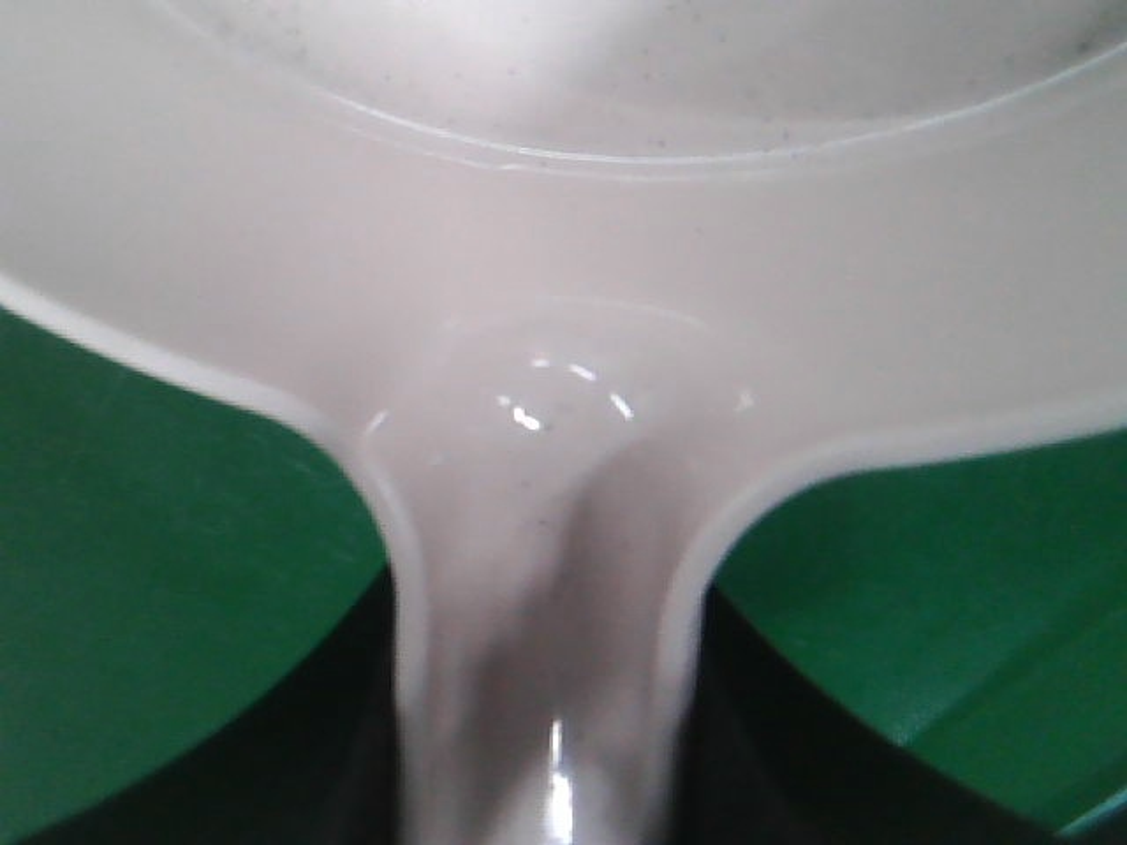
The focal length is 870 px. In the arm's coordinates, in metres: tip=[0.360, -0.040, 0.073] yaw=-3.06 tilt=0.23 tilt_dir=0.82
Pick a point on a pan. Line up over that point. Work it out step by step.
Pan: at (564, 212)
Spot straight below the gripper: (539, 602)
Gap right in the picture ≈ -0.002 m
Gap up in the picture ≈ 0.044 m
Picture right, in the arm's axes = (cos(yaw), sin(yaw)) = (cos(-3.06), sin(-3.06)) = (-0.997, -0.082)
Picture up, in the arm's axes = (-sin(yaw), cos(yaw)) = (0.082, -0.997)
Move = gap right · picture right + gap up · picture up = -0.002 · (-0.997, -0.082) + 0.044 · (0.082, -0.997) = (0.006, -0.044) m
New position = tip + move = (0.360, -0.040) + (0.006, -0.044) = (0.366, -0.084) m
Distance to move = √(0.006² + (-0.044)²) = 0.044 m
Lined up already (within 0.02 m)? 0.044 ≥ 0.02, so no
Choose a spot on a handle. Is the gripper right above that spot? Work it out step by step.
Handle: at (537, 669)
Spot straight below the gripper: (539, 602)
Gap right in the picture ≈ 0.003 m
Gap up in the picture ≈ 0.011 m (measured parallel to the ground, though from here the point appears below the landing spot)
Picture right, in the arm's axes = (cos(yaw), sin(yaw)) = (cos(-3.06), sin(-3.06)) = (-0.997, -0.082)
Picture up, in the arm's axes = (-sin(yaw), cos(yaw)) = (0.082, -0.997)
Move = gap right · picture right + gap up · picture up = 0.003 · (-0.997, -0.082) + 0.011 · (0.082, -0.997) = (-0.002, -0.011) m
New position = tip + move = (0.360, -0.040) + (-0.002, -0.011) = (0.358, -0.051) m
Distance to move = √((-0.002)² + (-0.011)²) = 0.011 m
Lined up (within 0.02 m)? 0.011 < 0.02, so yes
